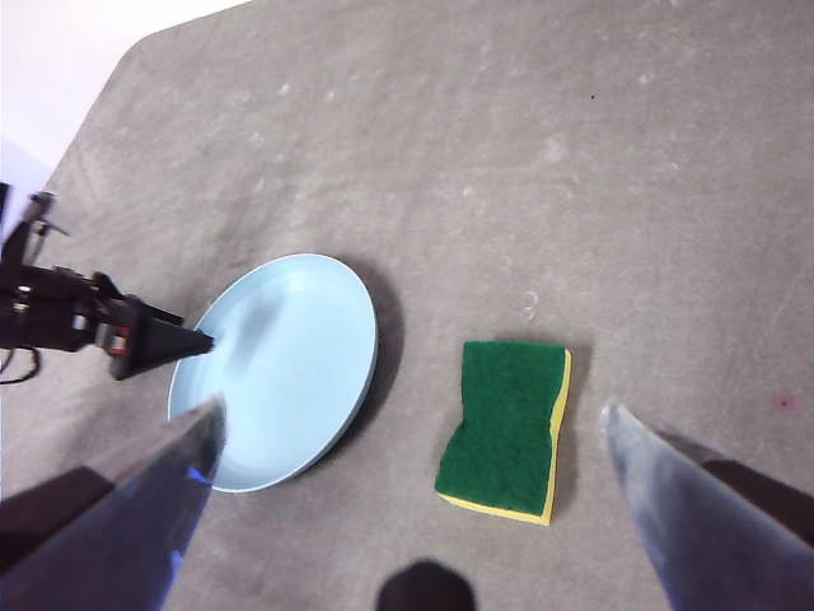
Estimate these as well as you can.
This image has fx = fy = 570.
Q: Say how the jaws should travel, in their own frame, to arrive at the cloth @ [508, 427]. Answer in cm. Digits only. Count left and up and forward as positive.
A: -5.4, -11.7, 17.3
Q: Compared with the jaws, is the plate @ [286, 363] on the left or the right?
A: left
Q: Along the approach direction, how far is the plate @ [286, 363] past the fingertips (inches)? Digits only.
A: 12.2
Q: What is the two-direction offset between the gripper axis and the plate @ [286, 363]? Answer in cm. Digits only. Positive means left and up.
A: 10.7, -14.6
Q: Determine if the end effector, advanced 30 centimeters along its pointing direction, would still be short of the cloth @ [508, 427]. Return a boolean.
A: false
